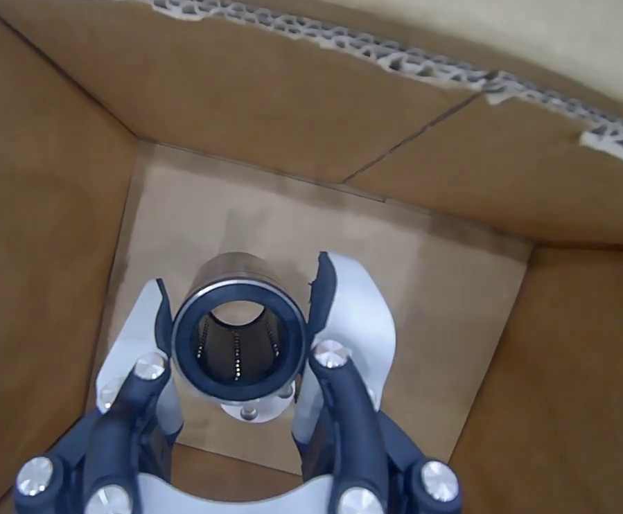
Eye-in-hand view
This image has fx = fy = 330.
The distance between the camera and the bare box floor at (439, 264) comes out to 25.2 centimeters.
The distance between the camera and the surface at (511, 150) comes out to 12.5 centimeters.
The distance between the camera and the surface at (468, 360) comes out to 26.0 centimeters.
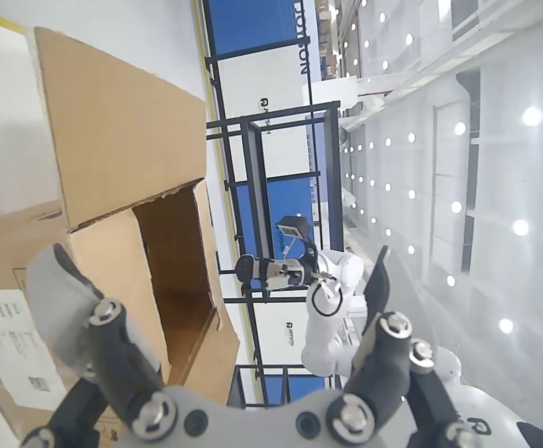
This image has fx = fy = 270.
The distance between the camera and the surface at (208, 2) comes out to 281.6 centimeters.
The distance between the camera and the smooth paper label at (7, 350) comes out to 19.5 centimeters.
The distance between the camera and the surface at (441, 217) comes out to 529.9 centimeters.
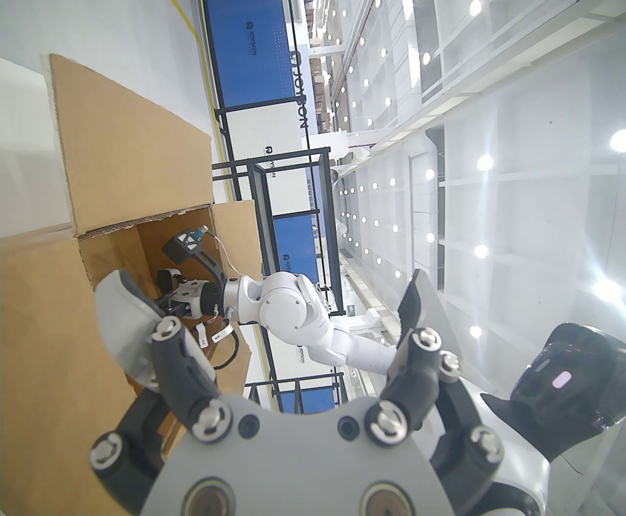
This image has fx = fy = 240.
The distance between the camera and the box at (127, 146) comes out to 20.0 centimeters.
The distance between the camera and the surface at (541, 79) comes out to 283.8 centimeters.
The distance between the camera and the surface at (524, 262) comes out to 340.3 centimeters.
